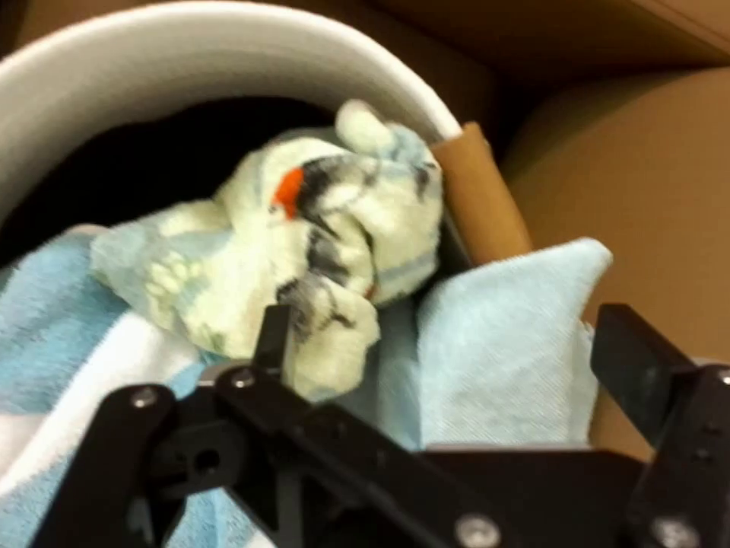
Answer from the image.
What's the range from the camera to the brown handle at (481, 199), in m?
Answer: approx. 0.260 meters
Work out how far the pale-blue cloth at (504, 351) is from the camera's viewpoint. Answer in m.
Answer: approx. 0.265 meters
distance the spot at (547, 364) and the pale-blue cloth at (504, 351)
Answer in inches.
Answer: approx. 0.8 inches
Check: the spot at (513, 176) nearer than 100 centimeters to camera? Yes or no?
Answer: yes
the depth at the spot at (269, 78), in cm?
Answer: approx. 33.3 centimeters
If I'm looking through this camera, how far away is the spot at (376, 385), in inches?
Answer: approx. 13.0 inches
